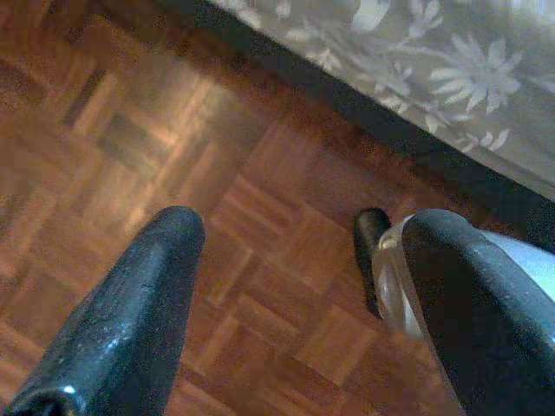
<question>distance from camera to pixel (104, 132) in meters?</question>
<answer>0.639 metres</answer>
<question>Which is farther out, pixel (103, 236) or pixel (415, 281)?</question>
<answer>pixel (103, 236)</answer>
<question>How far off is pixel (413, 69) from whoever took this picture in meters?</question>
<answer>0.339 metres</answer>
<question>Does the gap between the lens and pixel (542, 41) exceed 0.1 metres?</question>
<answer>yes</answer>
